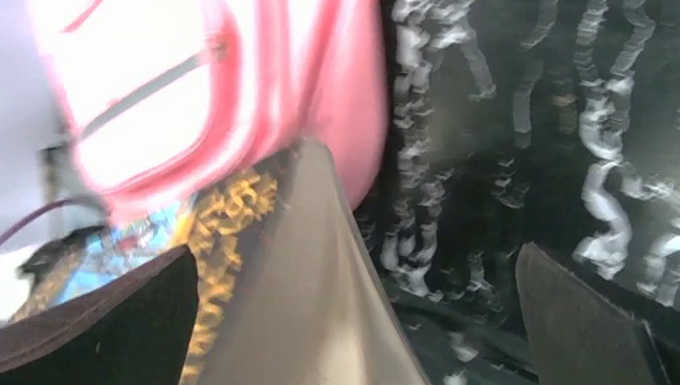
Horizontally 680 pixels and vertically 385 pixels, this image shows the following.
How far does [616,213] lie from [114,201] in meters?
0.404

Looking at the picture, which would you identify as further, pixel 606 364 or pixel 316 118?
pixel 316 118

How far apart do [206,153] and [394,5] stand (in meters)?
0.165

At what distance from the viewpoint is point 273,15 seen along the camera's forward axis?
0.364m

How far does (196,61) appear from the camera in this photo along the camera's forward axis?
1.211ft

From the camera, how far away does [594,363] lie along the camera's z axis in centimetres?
9.7

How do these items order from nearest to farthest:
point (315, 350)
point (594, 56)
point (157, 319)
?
1. point (157, 319)
2. point (315, 350)
3. point (594, 56)

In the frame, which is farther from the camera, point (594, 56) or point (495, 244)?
point (495, 244)

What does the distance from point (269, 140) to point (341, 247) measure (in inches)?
6.68

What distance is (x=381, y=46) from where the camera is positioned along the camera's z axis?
1.320 feet

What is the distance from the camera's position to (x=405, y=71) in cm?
39.5

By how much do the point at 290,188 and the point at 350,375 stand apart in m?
0.072

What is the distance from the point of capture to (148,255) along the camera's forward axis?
245mm

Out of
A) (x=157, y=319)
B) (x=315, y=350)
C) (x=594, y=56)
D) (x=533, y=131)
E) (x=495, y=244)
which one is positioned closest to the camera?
(x=157, y=319)

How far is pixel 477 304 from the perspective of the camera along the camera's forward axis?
0.396 metres

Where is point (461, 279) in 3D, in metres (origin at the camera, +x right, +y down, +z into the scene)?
(0.087, 0.062, 0.400)

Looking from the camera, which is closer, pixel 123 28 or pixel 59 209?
pixel 123 28

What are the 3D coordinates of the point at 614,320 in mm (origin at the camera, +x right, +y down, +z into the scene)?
(44, 21, 90)

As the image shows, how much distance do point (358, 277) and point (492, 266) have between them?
19.2 cm

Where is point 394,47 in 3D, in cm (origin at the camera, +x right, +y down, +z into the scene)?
(3.9, -10.2, 39.6)

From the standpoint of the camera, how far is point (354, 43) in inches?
14.56

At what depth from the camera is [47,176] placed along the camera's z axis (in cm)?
83.8

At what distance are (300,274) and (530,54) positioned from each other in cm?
21.0
